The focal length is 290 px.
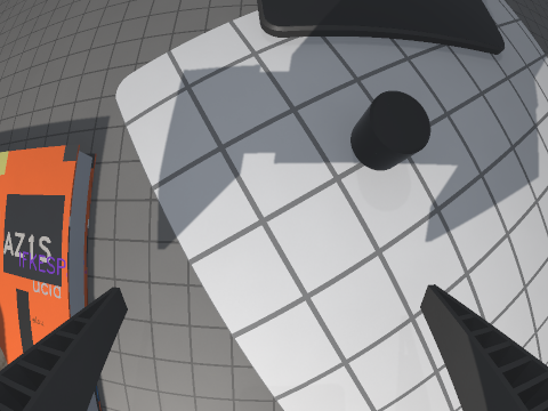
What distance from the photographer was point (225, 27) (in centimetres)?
12.4

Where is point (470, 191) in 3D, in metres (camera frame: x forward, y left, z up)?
(0.116, -0.096, 0.007)

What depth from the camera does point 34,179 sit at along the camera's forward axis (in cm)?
9.9

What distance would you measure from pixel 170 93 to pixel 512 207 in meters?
0.183

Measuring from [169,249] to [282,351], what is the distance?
6.3cm

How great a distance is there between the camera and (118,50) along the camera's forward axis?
0.123m

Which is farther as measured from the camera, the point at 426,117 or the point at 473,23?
the point at 473,23

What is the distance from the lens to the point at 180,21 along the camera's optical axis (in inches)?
4.92

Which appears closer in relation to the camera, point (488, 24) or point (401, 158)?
point (401, 158)

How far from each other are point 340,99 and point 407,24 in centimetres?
6.2

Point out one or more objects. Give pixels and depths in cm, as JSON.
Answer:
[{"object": "cylinder", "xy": [391, 130], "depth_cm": 9.0}, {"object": "book", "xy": [8, 247], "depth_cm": 9.5}]

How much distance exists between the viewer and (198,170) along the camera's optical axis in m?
0.115

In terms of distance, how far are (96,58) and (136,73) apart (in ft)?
0.109

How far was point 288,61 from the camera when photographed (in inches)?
4.81

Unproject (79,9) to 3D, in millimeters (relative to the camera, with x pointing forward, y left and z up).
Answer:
(128, 129, 131)

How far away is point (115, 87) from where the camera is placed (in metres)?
0.120

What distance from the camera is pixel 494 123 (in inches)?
4.77
